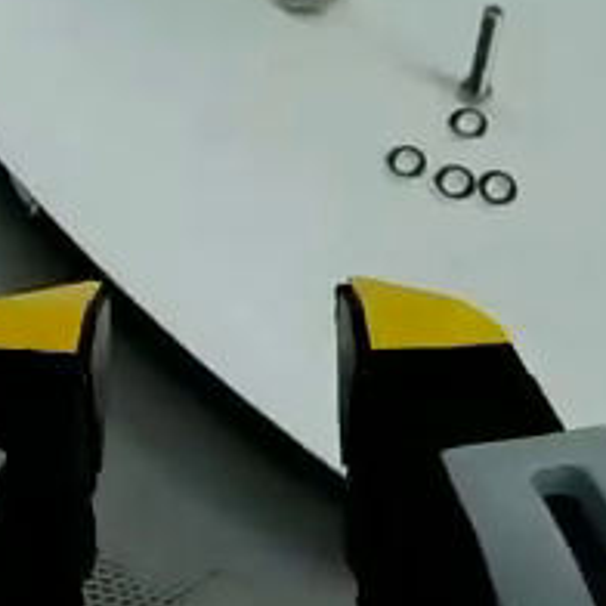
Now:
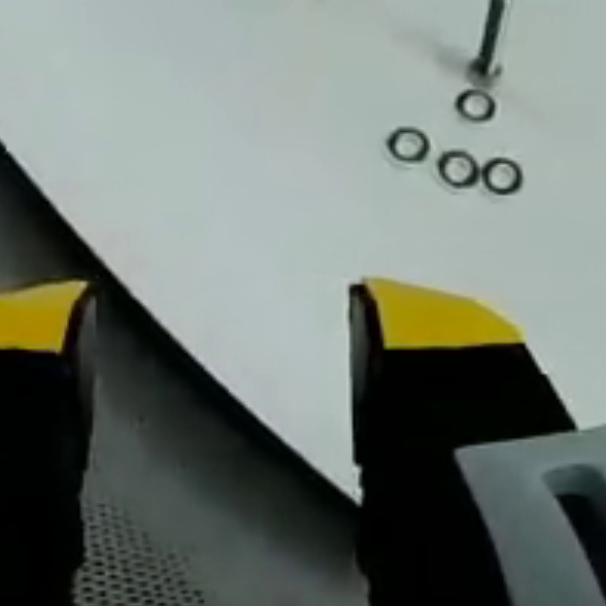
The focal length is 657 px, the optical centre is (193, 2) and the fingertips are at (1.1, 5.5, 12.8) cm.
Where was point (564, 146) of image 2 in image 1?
[552, 158]
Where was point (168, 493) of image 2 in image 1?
[173, 502]
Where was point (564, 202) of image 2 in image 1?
[554, 211]
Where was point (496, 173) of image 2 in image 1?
[491, 185]
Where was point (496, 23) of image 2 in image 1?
[486, 44]
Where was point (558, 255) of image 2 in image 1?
[549, 261]
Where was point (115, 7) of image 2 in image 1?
[113, 37]
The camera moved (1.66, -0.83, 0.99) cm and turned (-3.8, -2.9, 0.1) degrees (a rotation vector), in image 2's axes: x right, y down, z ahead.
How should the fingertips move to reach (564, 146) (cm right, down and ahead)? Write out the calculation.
Same point in image 1: (552, 158)
Lens distortion: too large to triangulate
Depth by eye ≈ 24.9 cm
Right of the camera ≈ 16.2 cm
Down from the camera ≈ 6.3 cm
Offset = (right, down, depth) - fingertips = (16.2, 6.3, 24.9) - (1.1, 5.5, 12.8) = (15.1, 0.8, 12.1) cm
Between the fingers? no
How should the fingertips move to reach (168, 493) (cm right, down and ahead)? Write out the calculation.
Same point in image 1: (173, 502)
Lens distortion: too large to triangulate
Depth by eye ≈ 19.6 cm
Right of the camera ≈ -1.0 cm
Down from the camera ≈ 18.5 cm
Offset = (right, down, depth) - fingertips = (-1.0, 18.5, 19.6) - (1.1, 5.5, 12.8) = (-2.1, 13.0, 6.8) cm
Between the fingers? no
